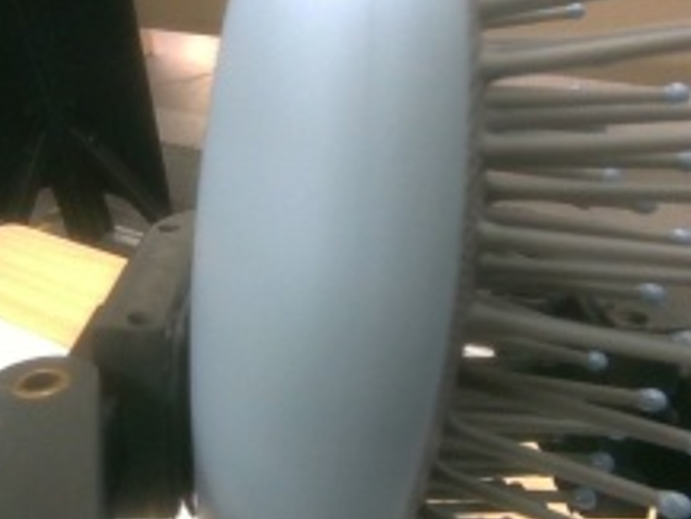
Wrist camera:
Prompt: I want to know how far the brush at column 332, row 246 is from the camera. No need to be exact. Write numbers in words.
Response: fifty-four millimetres

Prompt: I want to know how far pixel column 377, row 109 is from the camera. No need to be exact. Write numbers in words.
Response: fifty-three millimetres

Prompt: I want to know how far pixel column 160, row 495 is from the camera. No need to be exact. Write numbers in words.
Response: seventy-eight millimetres

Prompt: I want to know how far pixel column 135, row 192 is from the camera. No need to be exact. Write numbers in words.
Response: one thousand four hundred sixty millimetres

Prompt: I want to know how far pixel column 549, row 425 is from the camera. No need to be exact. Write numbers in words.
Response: seventy-nine millimetres

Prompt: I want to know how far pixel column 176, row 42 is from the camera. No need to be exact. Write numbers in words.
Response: two thousand seven hundred forty-eight millimetres

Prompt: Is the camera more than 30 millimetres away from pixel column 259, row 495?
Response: yes

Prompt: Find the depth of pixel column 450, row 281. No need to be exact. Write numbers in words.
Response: fifty-seven millimetres

